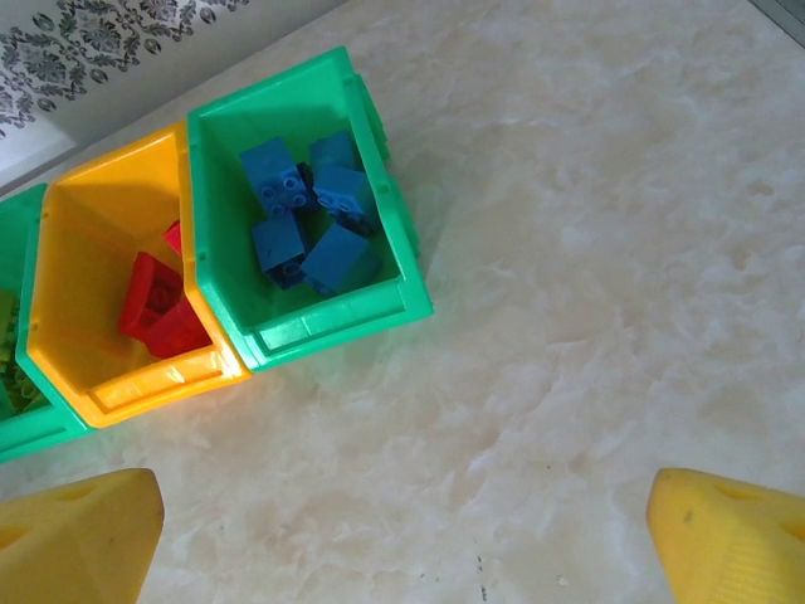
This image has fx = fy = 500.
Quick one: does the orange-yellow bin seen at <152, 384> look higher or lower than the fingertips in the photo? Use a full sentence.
The orange-yellow bin seen at <152, 384> is higher in the photo.
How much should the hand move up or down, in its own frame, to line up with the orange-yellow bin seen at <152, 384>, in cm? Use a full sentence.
For the arm to point straight at the orange-yellow bin seen at <152, 384>, its up/down shift in the gripper frame is 10.9 cm down.
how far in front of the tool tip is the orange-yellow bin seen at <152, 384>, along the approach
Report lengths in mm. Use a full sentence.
The forward offset of the orange-yellow bin seen at <152, 384> from the gripper's fingertips along the tool axis is 194 mm.
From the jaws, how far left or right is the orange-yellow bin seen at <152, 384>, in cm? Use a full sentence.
The left-right offset of the orange-yellow bin seen at <152, 384> with respect to the end effector is 16.0 cm left.
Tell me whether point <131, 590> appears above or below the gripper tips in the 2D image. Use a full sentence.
In the 2D image, point <131, 590> is below the gripper tips.
